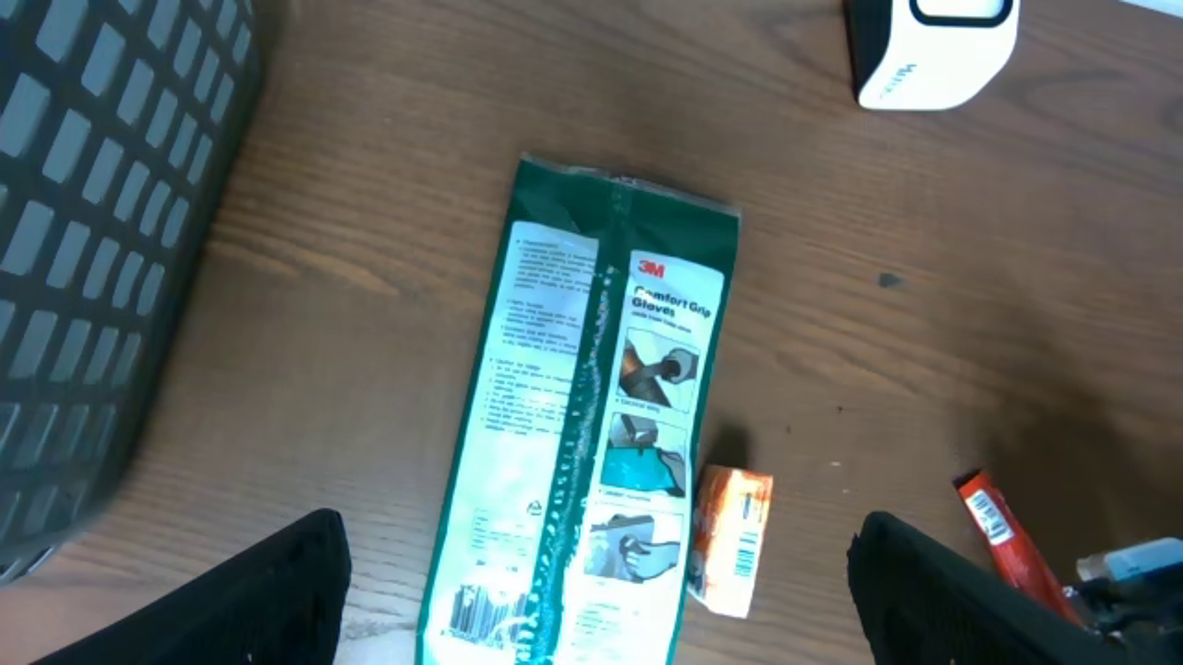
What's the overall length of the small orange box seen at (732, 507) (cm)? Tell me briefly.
My estimate is 7.4 centimetres.
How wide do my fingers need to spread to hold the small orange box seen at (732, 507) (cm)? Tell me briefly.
3.5 centimetres
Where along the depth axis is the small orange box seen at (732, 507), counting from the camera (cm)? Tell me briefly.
32.1 centimetres.
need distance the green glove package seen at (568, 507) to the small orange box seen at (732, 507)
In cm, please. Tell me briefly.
Roughly 8.8 centimetres.
